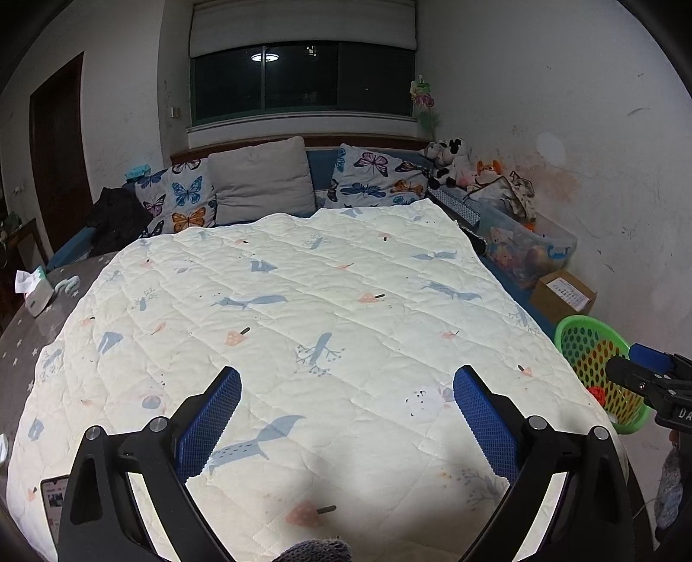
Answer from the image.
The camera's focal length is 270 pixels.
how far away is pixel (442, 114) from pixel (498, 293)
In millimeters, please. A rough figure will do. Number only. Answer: 1907
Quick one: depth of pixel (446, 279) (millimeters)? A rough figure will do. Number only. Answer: 398
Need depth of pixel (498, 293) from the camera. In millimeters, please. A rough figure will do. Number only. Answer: 371
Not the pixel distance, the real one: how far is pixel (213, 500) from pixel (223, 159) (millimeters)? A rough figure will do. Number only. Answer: 1635
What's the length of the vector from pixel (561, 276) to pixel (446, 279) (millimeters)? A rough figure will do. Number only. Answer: 910
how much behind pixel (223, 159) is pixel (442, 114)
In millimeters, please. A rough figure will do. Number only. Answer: 286
